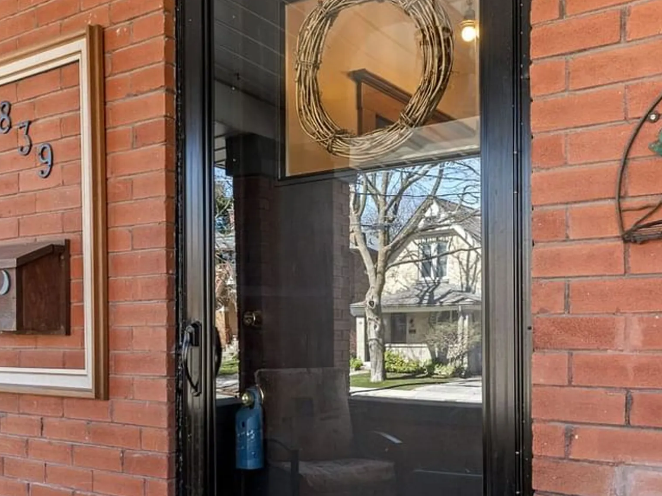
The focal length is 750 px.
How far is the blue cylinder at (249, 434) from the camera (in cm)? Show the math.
Endpoints: (248, 389), (249, 470)
Physical span ≈ 22.8 cm
Span in pixels = √((249 − 248)² + (470 − 389)²) = 81 px
Depth = focal length × physical span / span in pixels = 750 × 22.8 / 81 = 211.1 cm
